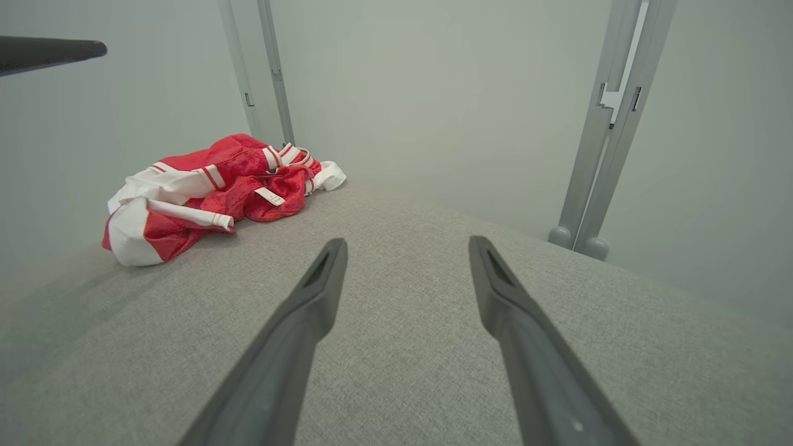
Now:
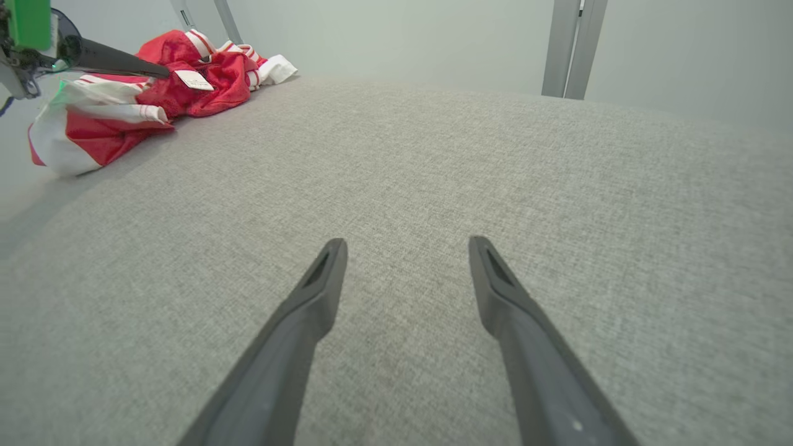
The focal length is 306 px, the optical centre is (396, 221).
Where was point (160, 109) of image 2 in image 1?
[230, 218]
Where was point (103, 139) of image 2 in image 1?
[170, 234]
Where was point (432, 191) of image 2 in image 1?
[479, 378]
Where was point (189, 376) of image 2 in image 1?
out of view
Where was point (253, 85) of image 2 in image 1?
[307, 192]
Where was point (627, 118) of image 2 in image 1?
[647, 311]
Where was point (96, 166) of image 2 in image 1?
[159, 260]
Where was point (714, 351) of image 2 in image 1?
out of view
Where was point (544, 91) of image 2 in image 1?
[561, 221]
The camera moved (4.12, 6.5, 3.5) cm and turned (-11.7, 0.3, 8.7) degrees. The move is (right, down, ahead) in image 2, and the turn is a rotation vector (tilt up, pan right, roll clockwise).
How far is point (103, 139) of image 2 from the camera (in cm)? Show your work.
Match in image 1: (170, 234)
Lens distortion: too large to triangulate
Estimated depth ≈ 27.8 cm
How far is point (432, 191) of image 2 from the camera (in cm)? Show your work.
Match in image 1: (479, 378)
Lens distortion: small
With the camera's turn undone = (479, 378) rotated by (11.7, -0.3, -8.7) degrees = (488, 293)
Shift in y = 293 - 191 = 102 px
Pixels from centre = 293 - 221 = 72 px
Depth = (focal length × move down - pixels from centre × move ahead) / shift = (306 × 6.5 - 72 × 3.5) / 102 = (1989 - 252) / 102 = 1737 / 102 = 17.0 cm
